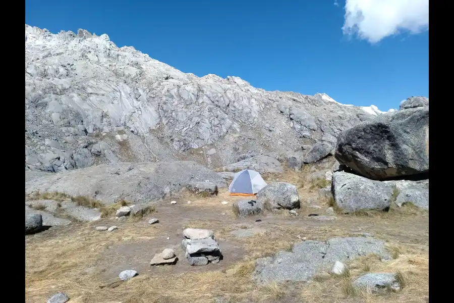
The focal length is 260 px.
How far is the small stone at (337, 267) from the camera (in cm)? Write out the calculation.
Edge pixels: (340, 261), (334, 274)
Real size ≈ 28.5 cm
Size in pixels = sqrt((340 - 334)^2 + (274 - 261)^2) = 14 px
Depth = focal length * real size / size in pixels = 260 * 28.5 / 14 = 529.3 cm
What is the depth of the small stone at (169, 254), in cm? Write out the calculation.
Edge pixels: (160, 254), (175, 254)
Real size ≈ 37.2 cm
Size in pixels = 175 - 160 = 15 px
Depth = focal length * real size / size in pixels = 260 * 37.2 / 15 = 644.8 cm
